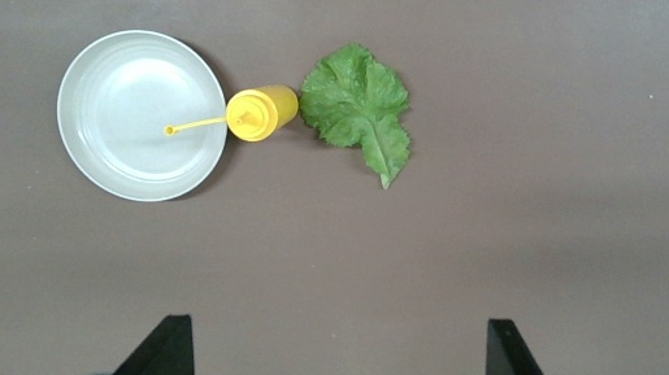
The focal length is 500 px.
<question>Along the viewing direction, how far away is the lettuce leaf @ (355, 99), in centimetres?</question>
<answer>58.4</answer>
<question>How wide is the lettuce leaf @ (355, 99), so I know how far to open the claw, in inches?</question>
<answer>5.5</answer>
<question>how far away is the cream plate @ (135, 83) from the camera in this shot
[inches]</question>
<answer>23.2</answer>
